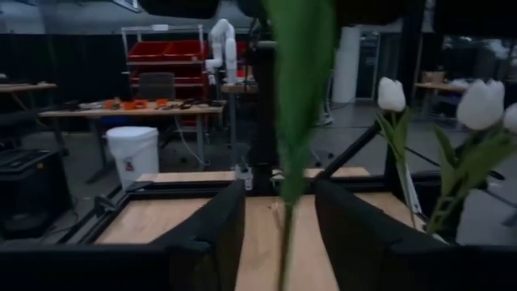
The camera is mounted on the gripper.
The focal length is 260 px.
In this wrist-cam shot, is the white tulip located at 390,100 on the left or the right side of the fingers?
right

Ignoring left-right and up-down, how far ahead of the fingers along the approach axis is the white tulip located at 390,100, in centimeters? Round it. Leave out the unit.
25

